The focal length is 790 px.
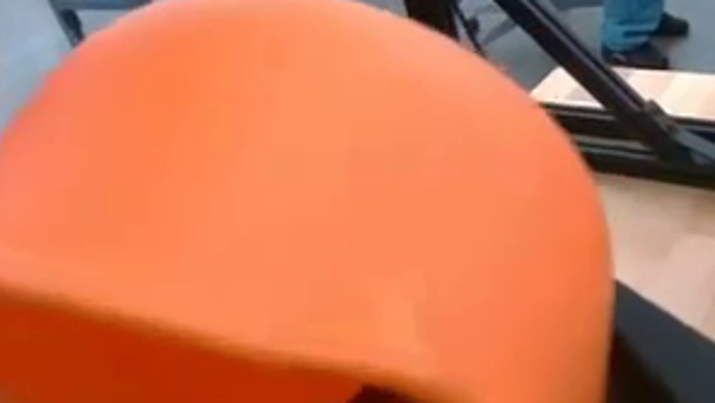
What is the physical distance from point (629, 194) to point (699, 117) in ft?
0.483

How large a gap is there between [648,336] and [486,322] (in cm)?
2.3

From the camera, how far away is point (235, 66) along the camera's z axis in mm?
83

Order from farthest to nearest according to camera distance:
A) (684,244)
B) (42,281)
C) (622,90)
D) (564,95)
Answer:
(564,95)
(622,90)
(684,244)
(42,281)

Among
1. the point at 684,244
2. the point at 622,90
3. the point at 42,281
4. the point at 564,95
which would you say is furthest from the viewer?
the point at 564,95

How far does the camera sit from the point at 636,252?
1.886ft

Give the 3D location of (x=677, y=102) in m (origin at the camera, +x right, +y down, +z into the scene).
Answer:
(0.323, -0.100, 0.755)

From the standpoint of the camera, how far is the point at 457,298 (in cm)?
7.2

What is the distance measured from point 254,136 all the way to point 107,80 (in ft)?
0.070

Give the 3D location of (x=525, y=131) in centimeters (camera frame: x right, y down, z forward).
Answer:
(1.9, -0.8, 8.5)

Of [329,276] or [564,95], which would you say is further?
[564,95]

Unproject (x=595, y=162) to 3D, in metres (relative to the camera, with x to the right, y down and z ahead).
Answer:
(0.214, -0.035, 0.682)

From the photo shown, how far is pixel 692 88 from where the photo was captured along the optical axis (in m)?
0.771

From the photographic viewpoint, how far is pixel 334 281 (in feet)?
0.228

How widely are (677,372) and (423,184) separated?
31 mm

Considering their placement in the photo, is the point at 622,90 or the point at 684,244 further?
the point at 622,90

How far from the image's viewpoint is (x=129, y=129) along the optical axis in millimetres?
81

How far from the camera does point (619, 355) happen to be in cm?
8.4

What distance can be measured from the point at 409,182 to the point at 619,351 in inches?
1.23

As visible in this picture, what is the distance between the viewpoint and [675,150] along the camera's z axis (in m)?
0.624

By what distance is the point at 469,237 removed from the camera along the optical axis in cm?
7.6

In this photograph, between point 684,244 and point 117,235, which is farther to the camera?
point 684,244

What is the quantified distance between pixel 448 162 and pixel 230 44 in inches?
1.04
